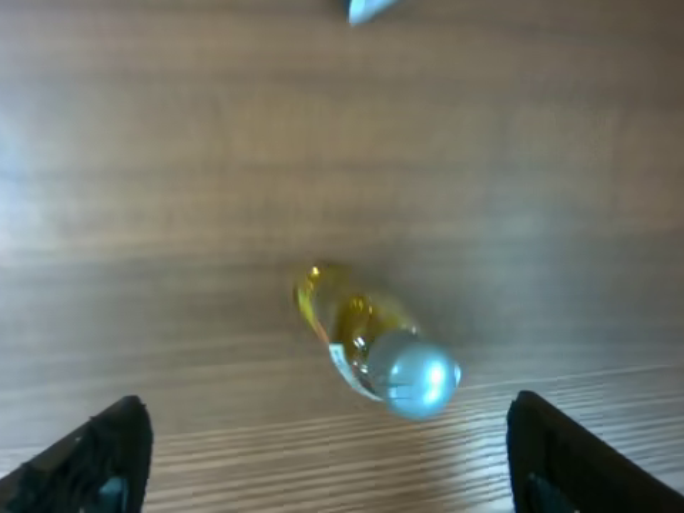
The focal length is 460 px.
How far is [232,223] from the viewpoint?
312 mm

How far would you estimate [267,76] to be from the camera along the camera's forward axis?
12.15 inches

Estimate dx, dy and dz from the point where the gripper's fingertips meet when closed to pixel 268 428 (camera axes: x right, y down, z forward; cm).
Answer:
(-5.0, 9.0, 23.7)

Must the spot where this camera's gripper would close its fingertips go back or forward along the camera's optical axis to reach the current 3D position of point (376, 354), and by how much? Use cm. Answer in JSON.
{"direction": "forward", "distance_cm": 10.0}

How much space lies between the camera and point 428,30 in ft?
1.084

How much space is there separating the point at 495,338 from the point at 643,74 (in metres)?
0.242

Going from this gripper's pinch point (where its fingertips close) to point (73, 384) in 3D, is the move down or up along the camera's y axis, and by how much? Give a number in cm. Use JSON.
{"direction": "down", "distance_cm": 5.0}

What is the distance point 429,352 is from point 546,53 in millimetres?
280

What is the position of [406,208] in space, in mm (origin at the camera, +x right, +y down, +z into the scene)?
(47, -35, 339)

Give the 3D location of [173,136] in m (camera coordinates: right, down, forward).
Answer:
(-0.110, -0.079, 0.299)

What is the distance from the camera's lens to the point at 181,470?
12.66 inches

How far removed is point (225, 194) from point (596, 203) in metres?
0.290

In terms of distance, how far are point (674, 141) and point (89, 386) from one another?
0.487m

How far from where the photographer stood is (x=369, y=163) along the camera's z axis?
0.330 meters

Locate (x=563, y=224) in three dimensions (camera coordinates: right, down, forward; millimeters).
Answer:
(176, -25, 370)

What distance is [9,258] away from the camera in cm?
28.4

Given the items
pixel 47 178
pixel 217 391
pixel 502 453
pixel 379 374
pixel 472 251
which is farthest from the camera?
pixel 502 453

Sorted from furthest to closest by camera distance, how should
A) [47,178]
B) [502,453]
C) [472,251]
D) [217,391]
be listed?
[502,453] → [472,251] → [217,391] → [47,178]

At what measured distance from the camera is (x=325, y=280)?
0.311 metres

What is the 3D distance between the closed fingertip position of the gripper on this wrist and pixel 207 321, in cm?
23.7

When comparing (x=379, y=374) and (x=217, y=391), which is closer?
(x=379, y=374)

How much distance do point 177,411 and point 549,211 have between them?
31.5cm

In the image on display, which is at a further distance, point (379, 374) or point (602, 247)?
point (602, 247)

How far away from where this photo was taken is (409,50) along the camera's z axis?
329 mm

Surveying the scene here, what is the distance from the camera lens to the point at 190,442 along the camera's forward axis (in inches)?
12.63

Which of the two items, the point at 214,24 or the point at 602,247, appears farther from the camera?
the point at 602,247

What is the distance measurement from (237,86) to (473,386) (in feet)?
0.931
